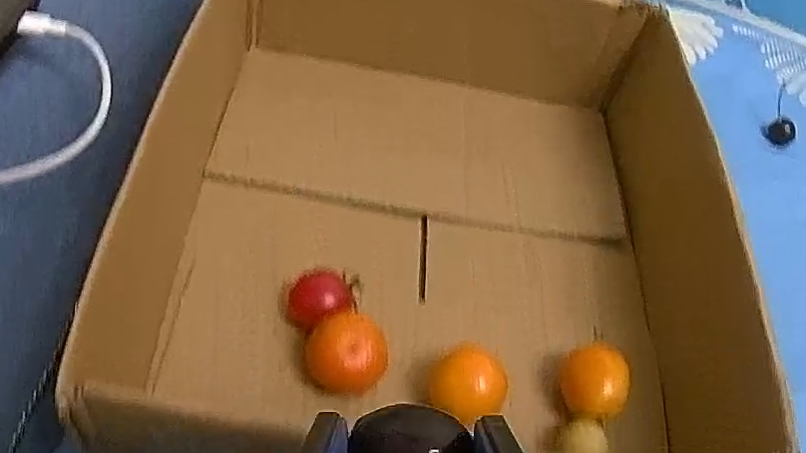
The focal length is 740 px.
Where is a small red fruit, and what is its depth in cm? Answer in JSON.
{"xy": [318, 295], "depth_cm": 36.0}
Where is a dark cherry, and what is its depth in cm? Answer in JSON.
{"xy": [777, 131], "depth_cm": 59.2}
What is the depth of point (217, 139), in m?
0.442
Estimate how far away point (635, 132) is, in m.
0.474
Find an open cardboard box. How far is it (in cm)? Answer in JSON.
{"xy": [705, 204], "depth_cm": 37.1}
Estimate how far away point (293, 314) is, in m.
0.363
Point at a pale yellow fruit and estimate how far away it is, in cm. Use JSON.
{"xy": [581, 440], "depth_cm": 33.6}
